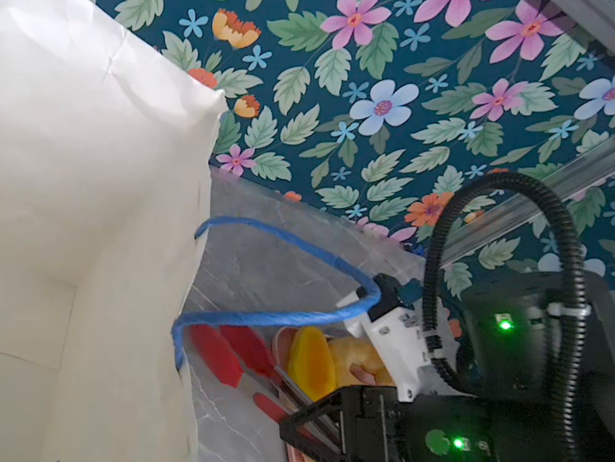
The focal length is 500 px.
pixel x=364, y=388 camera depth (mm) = 382
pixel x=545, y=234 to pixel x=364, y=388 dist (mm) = 677
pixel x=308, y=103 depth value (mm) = 727
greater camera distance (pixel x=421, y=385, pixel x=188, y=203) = pixel x=421, y=385
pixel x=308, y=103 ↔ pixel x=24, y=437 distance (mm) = 538
